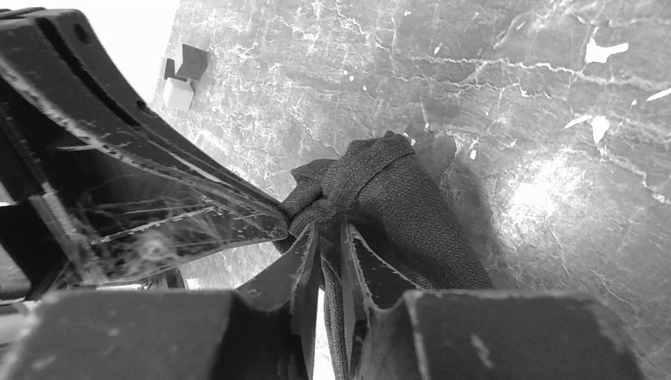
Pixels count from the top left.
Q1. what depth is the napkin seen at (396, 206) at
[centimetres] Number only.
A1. 12.8

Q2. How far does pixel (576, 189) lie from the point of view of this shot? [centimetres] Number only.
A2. 11.3

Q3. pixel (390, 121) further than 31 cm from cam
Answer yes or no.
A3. no

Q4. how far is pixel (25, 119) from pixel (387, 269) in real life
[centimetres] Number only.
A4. 12.0

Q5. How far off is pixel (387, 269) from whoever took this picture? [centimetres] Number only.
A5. 9.3

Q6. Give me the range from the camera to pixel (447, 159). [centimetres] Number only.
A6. 15.0

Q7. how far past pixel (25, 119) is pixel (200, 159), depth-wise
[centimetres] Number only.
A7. 4.0

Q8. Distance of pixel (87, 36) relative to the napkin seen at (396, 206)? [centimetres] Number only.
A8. 13.4

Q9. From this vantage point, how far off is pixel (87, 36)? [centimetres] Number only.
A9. 12.9

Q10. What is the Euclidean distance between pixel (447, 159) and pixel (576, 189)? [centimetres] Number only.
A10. 5.0

